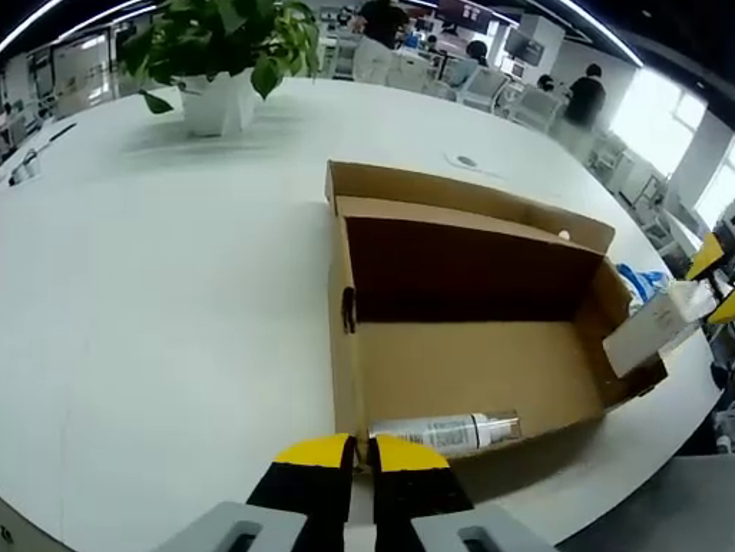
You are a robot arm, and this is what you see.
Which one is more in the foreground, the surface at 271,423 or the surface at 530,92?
That's the surface at 271,423.
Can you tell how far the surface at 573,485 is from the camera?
The camera is 0.172 m from the surface at 573,485.
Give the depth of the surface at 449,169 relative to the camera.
Around 0.499 m.
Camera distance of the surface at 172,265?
Estimated at 0.255 m.
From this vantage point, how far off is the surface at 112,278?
The depth is 0.229 m.
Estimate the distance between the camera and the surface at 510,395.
About 0.223 m from the camera.
